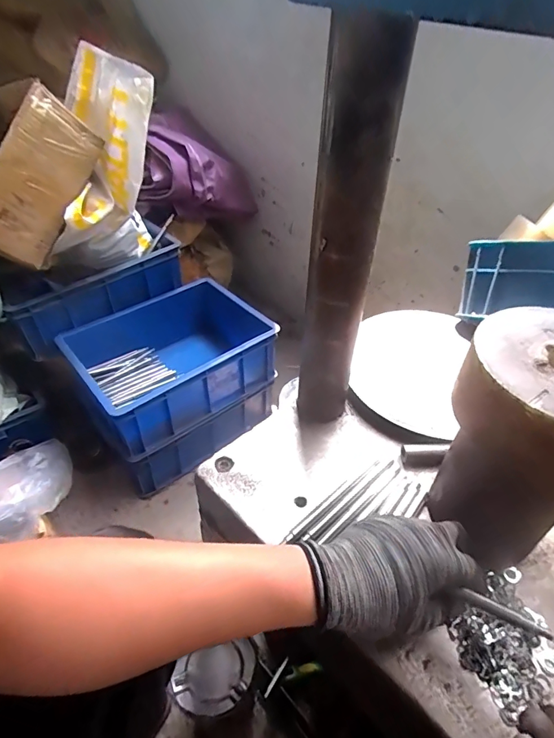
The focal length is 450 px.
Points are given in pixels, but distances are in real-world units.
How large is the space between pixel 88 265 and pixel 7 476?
1.552ft

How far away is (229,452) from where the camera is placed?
0.545m

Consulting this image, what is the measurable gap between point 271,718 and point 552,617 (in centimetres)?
49.7

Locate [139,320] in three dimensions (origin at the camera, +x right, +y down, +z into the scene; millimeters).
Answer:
(-329, -115, 1067)

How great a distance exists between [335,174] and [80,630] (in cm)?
40.8

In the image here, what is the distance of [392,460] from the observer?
0.531 m

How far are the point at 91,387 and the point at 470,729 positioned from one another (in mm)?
756

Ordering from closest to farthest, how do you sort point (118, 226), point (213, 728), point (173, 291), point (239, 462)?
point (239, 462) < point (213, 728) < point (118, 226) < point (173, 291)

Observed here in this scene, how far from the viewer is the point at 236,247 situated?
1390 millimetres

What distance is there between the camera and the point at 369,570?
35.6 centimetres

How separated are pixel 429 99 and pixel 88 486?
1.037 m

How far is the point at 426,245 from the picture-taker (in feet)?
3.345

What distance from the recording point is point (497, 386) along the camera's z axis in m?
0.331

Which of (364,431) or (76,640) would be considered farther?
(364,431)

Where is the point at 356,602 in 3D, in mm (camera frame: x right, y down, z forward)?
(61, 180, 343)

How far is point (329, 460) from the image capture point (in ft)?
1.784

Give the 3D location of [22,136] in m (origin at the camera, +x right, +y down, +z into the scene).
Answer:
(-0.440, -0.404, 0.774)

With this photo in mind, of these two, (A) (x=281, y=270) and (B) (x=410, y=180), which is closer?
(B) (x=410, y=180)

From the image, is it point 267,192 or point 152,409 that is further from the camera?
point 267,192

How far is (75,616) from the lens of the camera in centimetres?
32.1

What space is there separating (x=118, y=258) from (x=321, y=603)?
898 mm

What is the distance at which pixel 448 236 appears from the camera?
3.221 feet

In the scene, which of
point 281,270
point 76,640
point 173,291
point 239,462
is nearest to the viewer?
point 76,640
